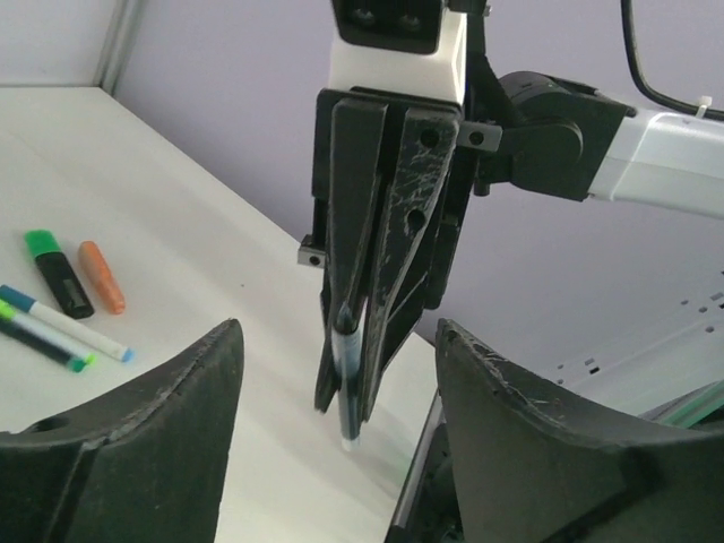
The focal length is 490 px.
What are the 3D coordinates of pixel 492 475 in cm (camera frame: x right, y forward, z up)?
(2.5, 9.4, -3.9)

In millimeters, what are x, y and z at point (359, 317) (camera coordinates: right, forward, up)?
(-1, 192, -18)

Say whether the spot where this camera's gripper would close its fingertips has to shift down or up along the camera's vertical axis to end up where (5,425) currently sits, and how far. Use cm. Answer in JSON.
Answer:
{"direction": "down", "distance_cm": 9.0}

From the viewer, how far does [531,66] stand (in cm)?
62.2

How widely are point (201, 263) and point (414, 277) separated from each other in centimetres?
41.4

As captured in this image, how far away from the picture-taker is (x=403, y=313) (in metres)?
0.236

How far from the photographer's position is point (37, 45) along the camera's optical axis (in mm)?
661

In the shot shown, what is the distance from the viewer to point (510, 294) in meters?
0.734

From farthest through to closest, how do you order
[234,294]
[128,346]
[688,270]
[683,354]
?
[688,270] > [234,294] > [128,346] > [683,354]

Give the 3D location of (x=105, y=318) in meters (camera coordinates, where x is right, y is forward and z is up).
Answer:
(-0.239, 0.442, -0.044)

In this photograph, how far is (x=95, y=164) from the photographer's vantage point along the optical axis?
61.2 centimetres

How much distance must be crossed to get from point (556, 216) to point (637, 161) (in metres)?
0.410

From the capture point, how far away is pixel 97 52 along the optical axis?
756 millimetres

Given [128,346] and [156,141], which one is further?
[156,141]

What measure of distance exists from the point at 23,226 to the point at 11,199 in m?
0.042

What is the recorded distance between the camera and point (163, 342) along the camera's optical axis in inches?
18.12

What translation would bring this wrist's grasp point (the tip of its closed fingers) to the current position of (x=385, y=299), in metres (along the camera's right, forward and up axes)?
(0.016, 0.043, 0.007)

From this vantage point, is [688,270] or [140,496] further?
[688,270]

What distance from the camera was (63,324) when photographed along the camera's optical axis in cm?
40.4

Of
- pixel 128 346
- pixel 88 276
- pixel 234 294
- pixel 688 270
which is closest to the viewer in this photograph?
pixel 128 346

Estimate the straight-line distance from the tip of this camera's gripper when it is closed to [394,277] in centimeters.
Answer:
5.2

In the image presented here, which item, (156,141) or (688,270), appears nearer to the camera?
(688,270)

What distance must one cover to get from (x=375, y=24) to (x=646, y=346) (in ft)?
1.094

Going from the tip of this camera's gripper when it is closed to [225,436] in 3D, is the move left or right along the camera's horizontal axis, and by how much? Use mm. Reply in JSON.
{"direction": "left", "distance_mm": 28}

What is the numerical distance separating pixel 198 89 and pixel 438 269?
0.668 metres

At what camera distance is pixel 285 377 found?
514 millimetres

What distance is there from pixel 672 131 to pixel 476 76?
0.382 ft
